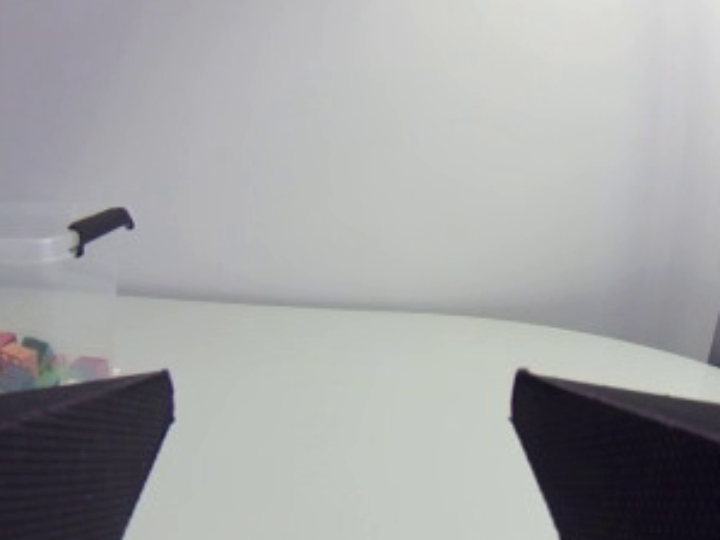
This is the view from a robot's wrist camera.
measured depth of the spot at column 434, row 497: 0.38 meters
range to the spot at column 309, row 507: 0.36 meters
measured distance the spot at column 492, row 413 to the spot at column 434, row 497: 0.16 meters
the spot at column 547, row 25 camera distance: 0.73 meters
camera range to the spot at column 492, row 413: 0.51 meters
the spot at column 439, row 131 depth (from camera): 0.77 meters
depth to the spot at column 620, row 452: 0.07 meters
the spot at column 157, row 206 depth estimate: 0.78 meters
